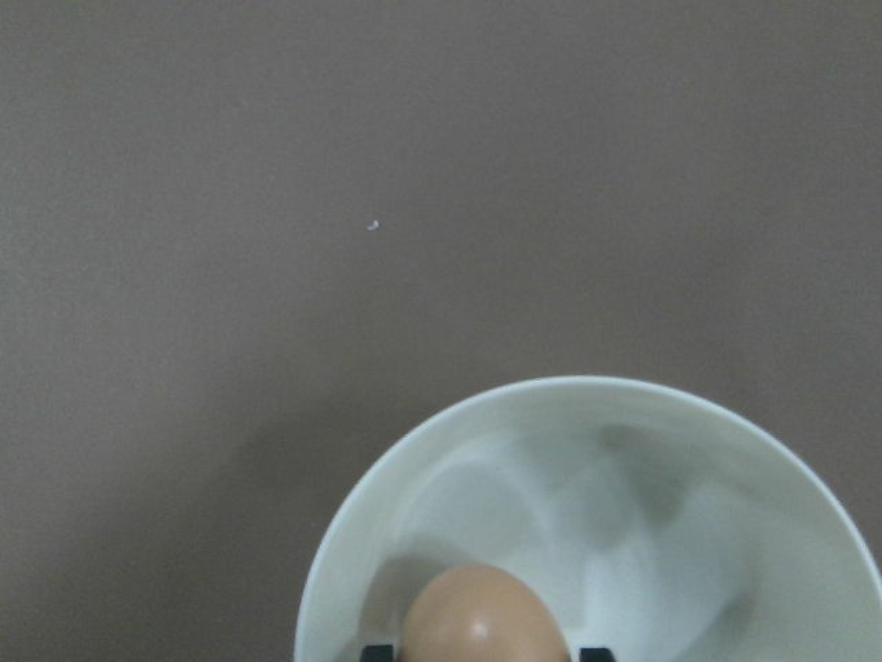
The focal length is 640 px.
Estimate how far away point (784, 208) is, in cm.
17.3
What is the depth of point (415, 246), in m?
0.177
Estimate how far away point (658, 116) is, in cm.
17.4
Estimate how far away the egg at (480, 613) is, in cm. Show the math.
Physical size ≈ 3.5 cm
Opposite edges: (407, 613), (550, 613)
Apparent size = 550 - 407 = 143 px
Depth = focal length * physical size / apparent size = 640 * 3.5 / 143 = 15.7 cm
